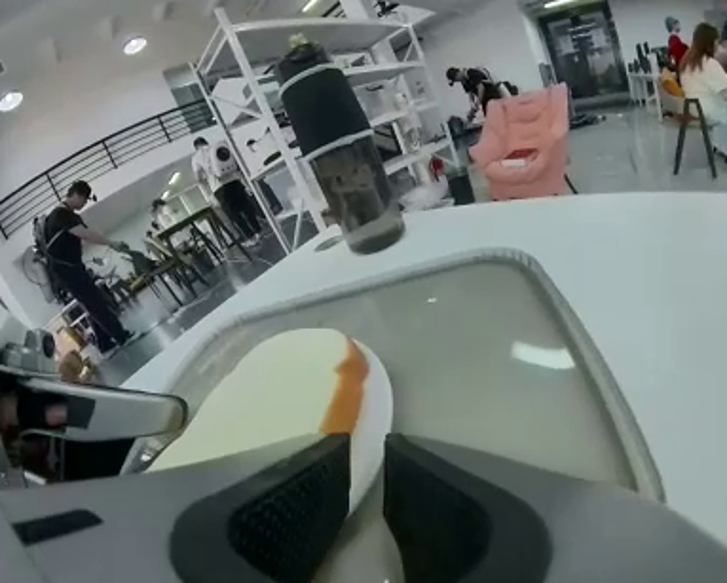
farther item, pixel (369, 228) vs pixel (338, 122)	pixel (369, 228)
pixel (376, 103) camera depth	215.6 cm
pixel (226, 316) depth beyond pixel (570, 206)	13.4 cm
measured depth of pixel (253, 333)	30.7 cm
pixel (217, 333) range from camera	34.6 cm
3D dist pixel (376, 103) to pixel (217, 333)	245.2 cm
